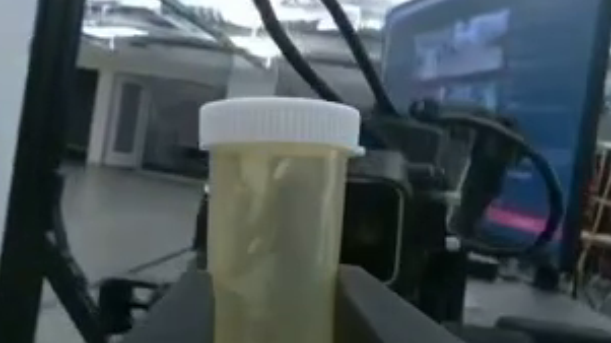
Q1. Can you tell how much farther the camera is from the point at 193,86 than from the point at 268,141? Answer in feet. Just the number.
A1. 16.3

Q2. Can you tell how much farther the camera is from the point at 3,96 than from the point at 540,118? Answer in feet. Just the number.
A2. 10.1

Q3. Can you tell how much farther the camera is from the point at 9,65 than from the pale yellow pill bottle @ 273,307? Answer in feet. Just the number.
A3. 12.8

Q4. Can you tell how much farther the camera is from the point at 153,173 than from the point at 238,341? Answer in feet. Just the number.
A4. 16.4

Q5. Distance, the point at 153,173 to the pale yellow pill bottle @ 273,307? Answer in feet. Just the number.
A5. 16.9

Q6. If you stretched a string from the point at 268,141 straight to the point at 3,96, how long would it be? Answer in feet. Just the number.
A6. 14.5

